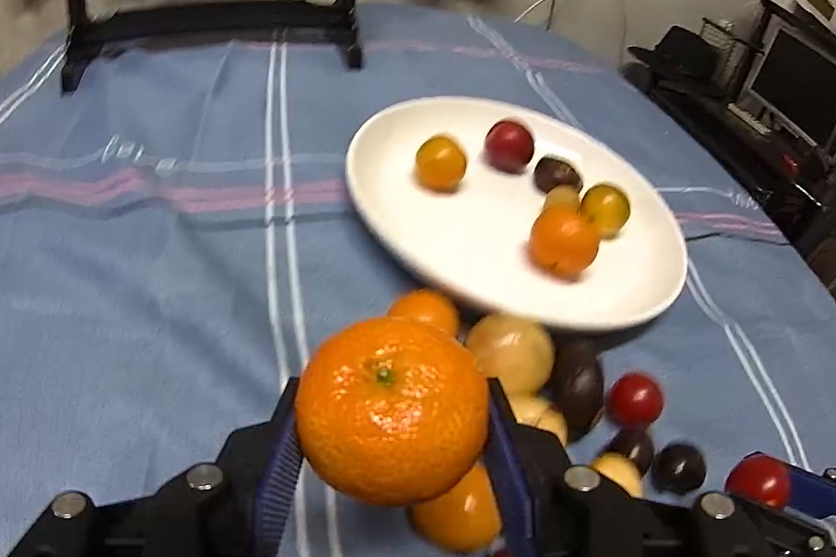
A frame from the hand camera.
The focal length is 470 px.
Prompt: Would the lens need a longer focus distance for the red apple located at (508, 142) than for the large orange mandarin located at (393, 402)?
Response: yes

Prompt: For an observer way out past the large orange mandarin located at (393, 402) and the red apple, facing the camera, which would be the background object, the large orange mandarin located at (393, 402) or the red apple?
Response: the large orange mandarin

